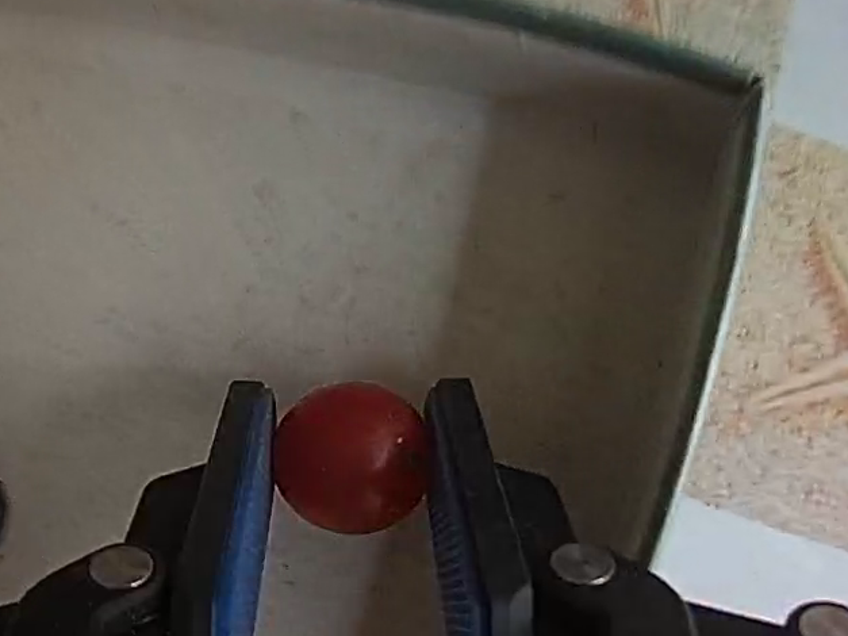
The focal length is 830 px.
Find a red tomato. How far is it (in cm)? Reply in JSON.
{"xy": [352, 451], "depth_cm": 11.3}
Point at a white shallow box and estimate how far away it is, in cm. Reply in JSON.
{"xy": [29, 195], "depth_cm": 16.4}
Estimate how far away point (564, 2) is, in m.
0.140
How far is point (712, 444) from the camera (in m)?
0.121
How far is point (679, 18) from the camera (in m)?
0.134
